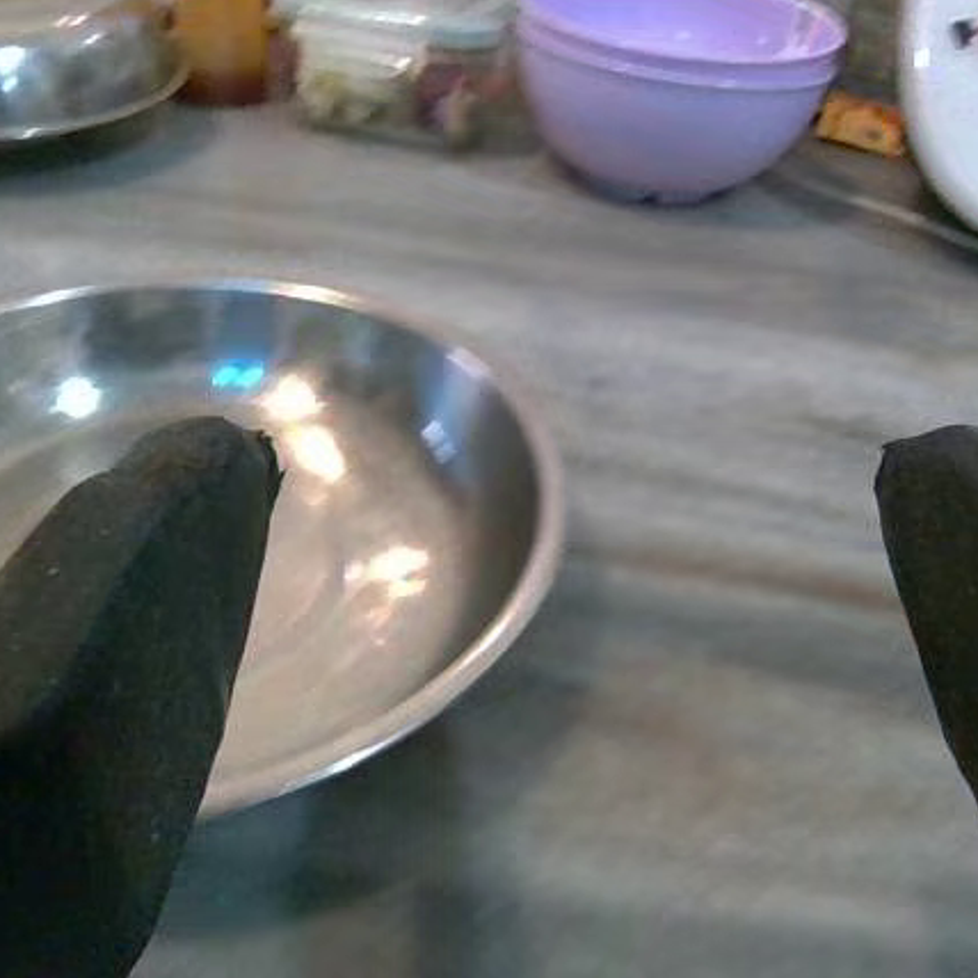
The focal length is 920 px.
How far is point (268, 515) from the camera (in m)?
0.101
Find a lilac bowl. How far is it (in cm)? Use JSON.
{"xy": [677, 71], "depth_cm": 34.0}
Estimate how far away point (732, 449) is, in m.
0.251
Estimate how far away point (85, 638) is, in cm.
6.1
